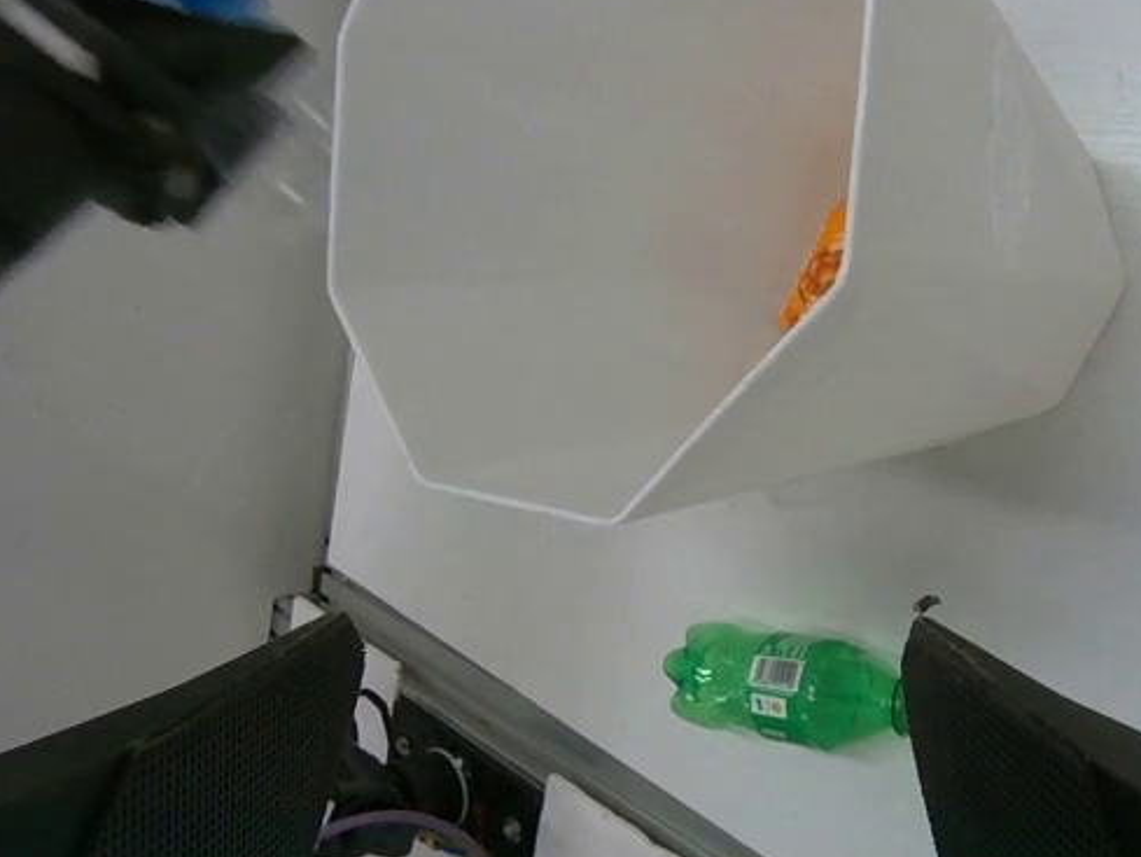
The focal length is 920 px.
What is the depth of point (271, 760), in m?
0.116
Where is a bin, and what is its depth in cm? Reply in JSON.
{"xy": [598, 148], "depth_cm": 37.1}
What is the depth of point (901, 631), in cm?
49.6
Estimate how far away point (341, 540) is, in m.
0.879
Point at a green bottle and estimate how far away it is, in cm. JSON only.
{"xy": [815, 692], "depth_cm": 46.9}
